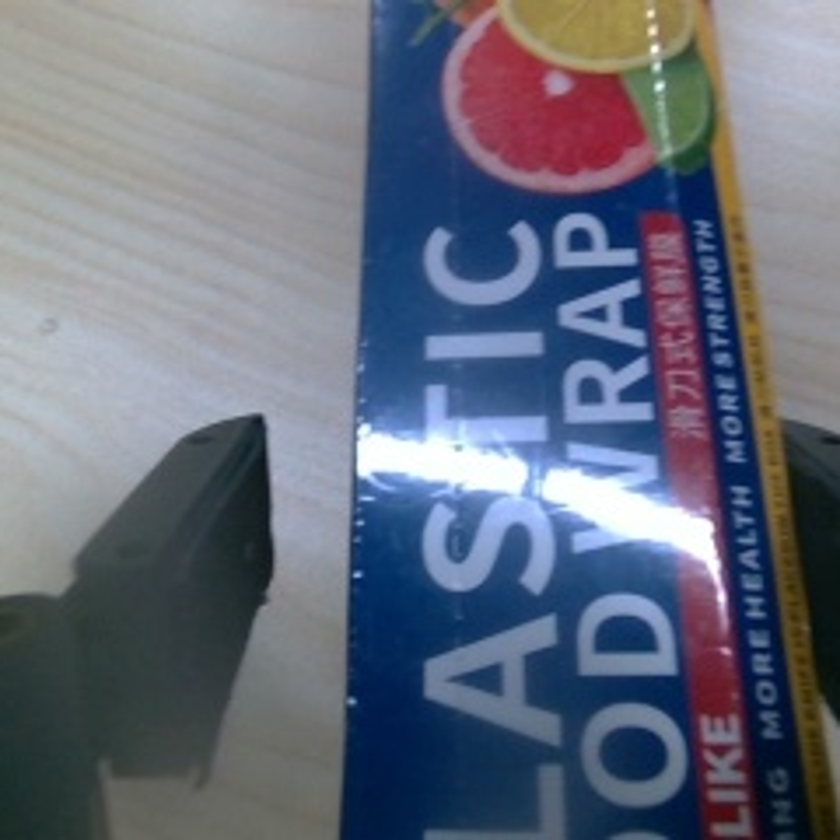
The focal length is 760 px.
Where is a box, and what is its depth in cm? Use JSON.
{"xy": [582, 705], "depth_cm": 7.3}
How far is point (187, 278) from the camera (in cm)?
15.0
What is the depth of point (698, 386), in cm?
8.4
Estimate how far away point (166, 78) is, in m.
0.166
